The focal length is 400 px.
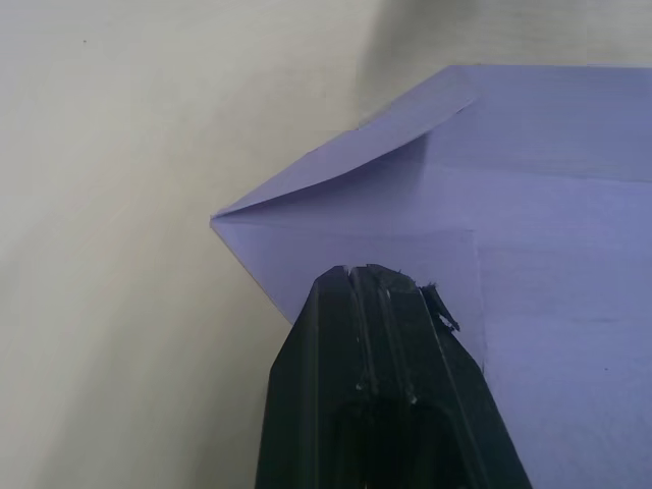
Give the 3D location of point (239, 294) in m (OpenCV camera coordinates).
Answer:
(-0.023, 0.014, 0.107)

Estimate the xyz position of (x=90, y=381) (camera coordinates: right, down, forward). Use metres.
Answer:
(-0.057, 0.034, 0.096)

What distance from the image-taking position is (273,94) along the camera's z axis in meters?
0.152

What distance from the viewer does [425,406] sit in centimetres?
5.5

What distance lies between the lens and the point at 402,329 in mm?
64

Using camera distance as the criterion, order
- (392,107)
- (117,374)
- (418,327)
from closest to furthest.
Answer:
(418,327), (117,374), (392,107)

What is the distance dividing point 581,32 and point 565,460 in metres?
0.162

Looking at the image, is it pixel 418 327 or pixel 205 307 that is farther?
pixel 205 307

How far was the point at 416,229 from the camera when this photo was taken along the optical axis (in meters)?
0.110

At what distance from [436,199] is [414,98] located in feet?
0.148

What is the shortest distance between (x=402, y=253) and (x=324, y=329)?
0.049m

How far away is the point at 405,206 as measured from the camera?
11.3 centimetres

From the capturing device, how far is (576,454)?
0.078 meters

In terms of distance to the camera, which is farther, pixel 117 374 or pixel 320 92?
pixel 320 92

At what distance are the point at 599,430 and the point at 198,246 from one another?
106 millimetres

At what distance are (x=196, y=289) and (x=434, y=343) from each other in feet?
0.230

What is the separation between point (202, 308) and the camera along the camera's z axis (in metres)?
0.106

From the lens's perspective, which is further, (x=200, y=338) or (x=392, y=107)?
(x=392, y=107)

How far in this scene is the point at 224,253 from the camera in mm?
113

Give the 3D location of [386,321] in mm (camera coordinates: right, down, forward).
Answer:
(10, 13, 65)

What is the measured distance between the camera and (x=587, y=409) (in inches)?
3.24

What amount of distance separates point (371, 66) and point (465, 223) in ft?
0.265

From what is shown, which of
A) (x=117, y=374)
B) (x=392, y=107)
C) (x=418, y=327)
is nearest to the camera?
(x=418, y=327)
